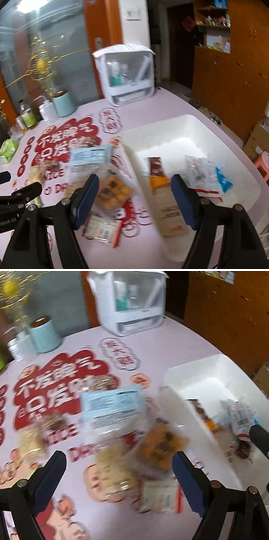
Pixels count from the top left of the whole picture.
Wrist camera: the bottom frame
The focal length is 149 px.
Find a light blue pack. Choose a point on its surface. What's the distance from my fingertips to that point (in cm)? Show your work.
Where the fingertips would meet: pixel (116, 451), depth ≈ 13.1 cm
Light blue pack: pixel (112, 404), depth ≈ 32.4 cm
Ahead = object depth - fingertip depth = 32.4 - 13.1 = 19.3 cm
Right of the fingertips ≈ -1.0 cm
Down from the fingertips ≈ -5.5 cm
Straight-line distance = √(ahead² + right² + down²) = √(19.3² + (-1.0)² + (-5.5)²) = 20.1 cm
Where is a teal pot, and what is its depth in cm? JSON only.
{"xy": [45, 335], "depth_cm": 46.1}
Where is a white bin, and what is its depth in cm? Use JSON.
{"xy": [203, 372], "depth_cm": 35.3}
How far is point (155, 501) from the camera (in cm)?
22.4
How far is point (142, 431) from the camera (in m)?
0.314
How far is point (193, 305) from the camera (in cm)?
145.5
